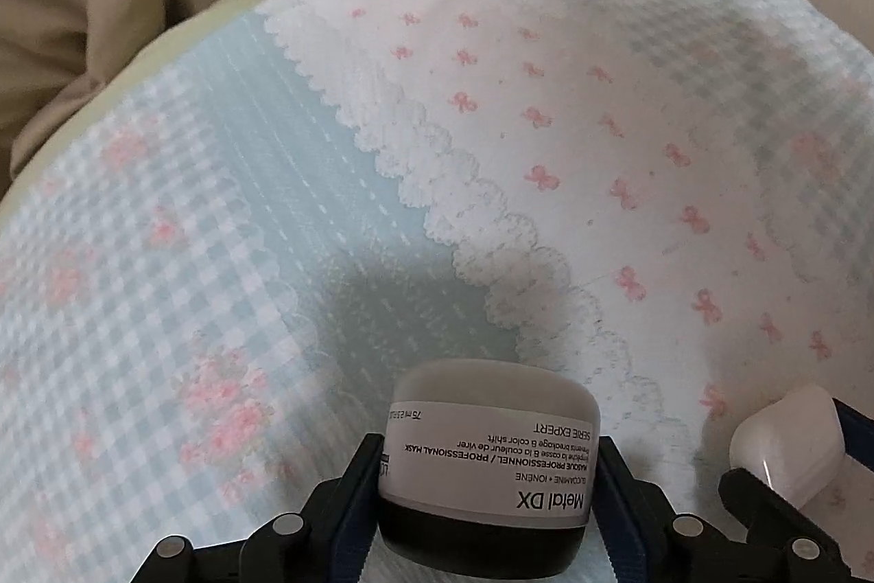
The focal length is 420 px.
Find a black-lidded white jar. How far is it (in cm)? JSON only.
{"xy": [487, 473], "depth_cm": 9.1}
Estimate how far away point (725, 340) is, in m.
0.171
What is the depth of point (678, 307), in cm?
17.3
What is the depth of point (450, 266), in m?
0.171
